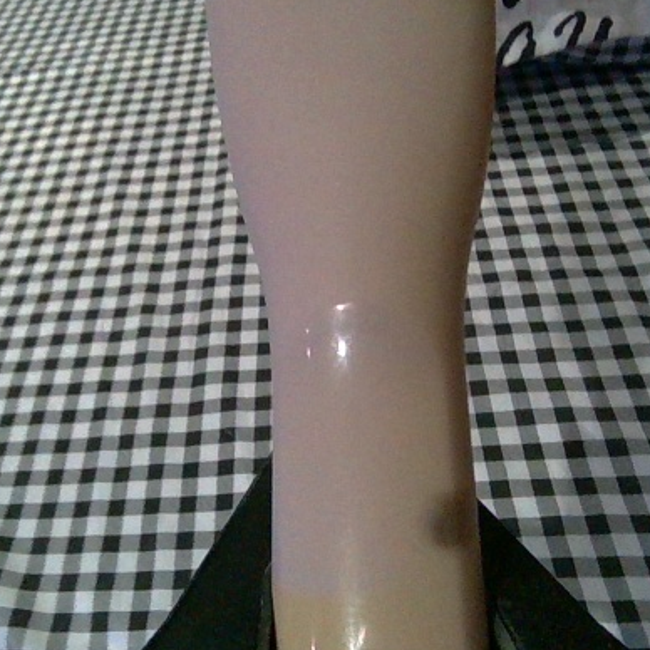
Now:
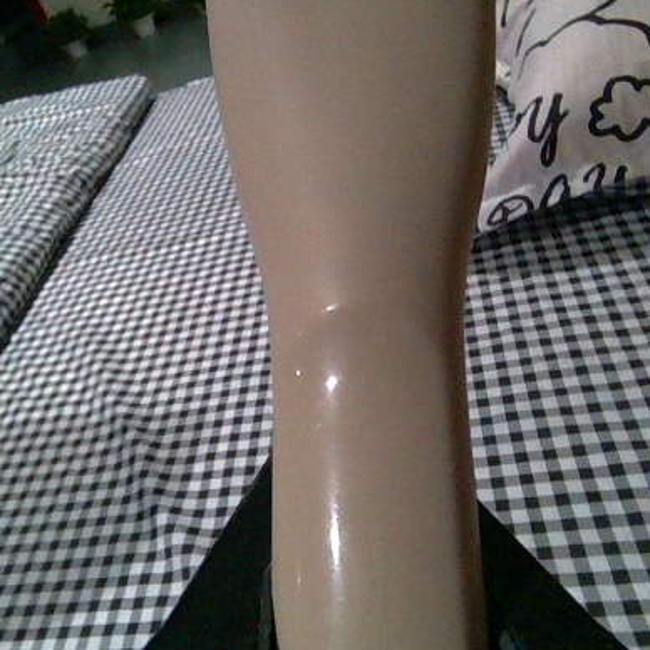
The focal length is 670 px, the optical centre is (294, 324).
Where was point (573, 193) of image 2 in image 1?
[539, 51]
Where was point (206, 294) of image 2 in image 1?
[33, 150]
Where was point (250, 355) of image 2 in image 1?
[84, 244]
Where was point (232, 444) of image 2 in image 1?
[47, 374]
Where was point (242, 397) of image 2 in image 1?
[67, 304]
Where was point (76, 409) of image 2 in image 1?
out of view
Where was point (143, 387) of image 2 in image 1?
out of view
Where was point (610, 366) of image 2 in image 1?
[569, 297]
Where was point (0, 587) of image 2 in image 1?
out of view
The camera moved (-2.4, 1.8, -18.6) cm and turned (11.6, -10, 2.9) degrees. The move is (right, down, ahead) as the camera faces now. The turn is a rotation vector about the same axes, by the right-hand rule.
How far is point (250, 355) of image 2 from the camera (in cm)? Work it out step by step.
Same point in image 1: (84, 244)
Lens distortion: small
Without the rotation = (84, 244) rotated by (-11.6, 10, -2.9) degrees = (207, 388)
Parallax in x = 207 - 250 = -43 px
Pixels from centre = 207 - 294 = -87 px
Depth = (focal length · move right - pixels from centre · move ahead) / parallax = (670 · (-2.4) - (-87) · (-18.6)) / (-43) = (-1608 - 1618.2) / (-43) = -3226.2 / (-43) = 75.0 cm
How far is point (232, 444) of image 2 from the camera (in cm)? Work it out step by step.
Same point in image 1: (47, 374)
Lens distortion: small
Without the rotation = (47, 374) rotated by (-11.6, 10, -2.9) degrees = (173, 519)
Parallax in y = 519 - 444 = 75 px
Pixels from centre = 519 - 324 = 195 px
Depth = (focal length · move down - pixels from centre · move ahead) / parallax = (670 · 1.8 - 195 · (-18.6)) / 75 = (1206 - (-3627)) / 75 = 4833 / 75 = 64.4 cm
